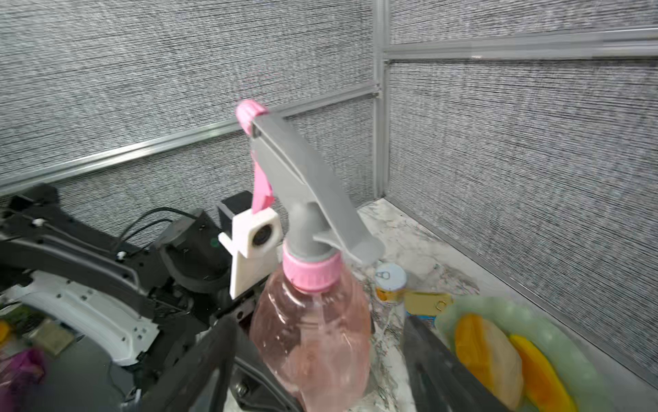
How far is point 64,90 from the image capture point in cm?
47.1

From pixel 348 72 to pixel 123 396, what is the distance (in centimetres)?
93.3

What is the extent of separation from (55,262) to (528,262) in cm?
83.6

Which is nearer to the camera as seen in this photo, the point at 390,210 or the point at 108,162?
the point at 108,162

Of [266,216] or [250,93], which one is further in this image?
[250,93]

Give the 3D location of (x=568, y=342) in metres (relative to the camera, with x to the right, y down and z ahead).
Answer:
(0.431, 0.230, 0.399)

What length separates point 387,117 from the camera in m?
0.795

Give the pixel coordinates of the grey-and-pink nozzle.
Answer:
[306, 186]

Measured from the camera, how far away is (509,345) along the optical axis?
39.0cm

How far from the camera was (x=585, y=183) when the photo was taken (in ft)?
1.327

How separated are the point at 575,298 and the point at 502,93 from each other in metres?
0.419

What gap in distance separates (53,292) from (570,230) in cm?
87.1

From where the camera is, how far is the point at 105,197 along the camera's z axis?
0.572m

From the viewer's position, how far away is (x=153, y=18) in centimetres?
48.5

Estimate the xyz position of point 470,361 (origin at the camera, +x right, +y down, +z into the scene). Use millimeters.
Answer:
(251, 252, 385)

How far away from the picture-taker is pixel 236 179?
0.698 meters

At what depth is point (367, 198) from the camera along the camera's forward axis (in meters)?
0.959

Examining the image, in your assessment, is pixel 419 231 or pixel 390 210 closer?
pixel 419 231
